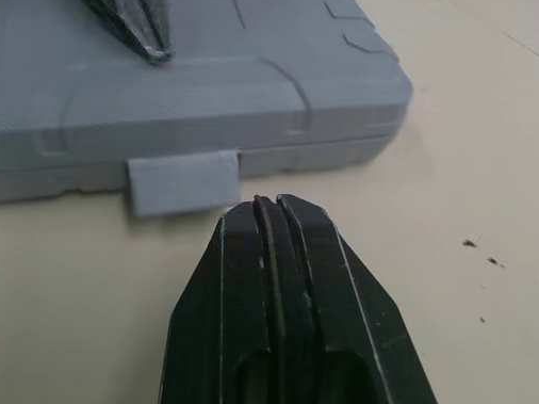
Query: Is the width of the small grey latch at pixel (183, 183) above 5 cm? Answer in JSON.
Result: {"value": false}
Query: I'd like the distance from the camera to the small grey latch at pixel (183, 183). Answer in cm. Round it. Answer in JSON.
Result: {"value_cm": 15}
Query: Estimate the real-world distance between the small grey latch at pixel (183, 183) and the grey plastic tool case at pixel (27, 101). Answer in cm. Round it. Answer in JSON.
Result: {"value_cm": 6}
